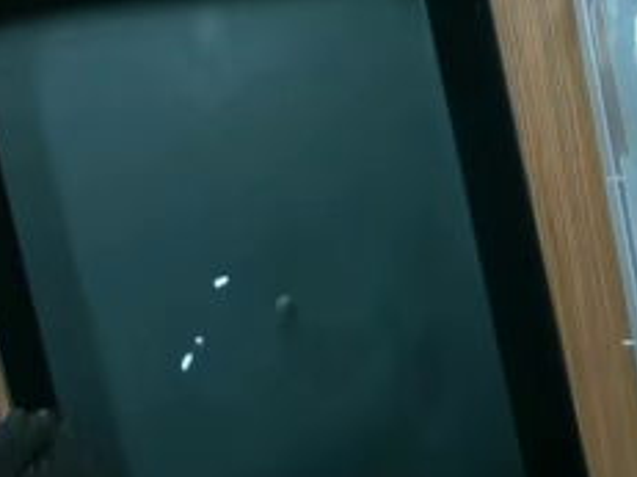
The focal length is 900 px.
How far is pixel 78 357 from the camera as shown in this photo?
0.348 m

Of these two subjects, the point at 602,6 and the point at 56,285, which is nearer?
the point at 56,285

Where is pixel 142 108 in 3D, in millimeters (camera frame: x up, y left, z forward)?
(48, 62, 346)

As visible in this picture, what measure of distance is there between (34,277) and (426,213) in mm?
146

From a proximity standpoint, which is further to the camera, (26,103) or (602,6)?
(602,6)

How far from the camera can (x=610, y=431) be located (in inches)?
15.77

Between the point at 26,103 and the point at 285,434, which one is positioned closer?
the point at 26,103

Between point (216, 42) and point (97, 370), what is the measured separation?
126 millimetres

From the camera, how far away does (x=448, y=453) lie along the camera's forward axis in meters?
0.381

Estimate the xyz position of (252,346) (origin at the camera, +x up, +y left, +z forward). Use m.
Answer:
(-0.040, 0.023, 0.361)

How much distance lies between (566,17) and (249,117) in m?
0.148

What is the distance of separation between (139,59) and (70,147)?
4.0 cm

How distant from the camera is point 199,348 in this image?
35.6cm

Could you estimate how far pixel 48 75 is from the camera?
33.8 cm

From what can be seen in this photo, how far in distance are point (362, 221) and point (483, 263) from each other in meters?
0.056

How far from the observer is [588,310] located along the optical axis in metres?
0.395

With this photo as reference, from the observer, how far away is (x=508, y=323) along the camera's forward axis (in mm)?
380

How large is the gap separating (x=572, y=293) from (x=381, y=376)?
0.306 feet

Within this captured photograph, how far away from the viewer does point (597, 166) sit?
0.392 metres

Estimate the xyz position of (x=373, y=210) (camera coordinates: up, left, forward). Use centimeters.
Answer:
(1.1, -2.3, 36.8)

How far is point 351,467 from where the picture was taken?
0.372 metres
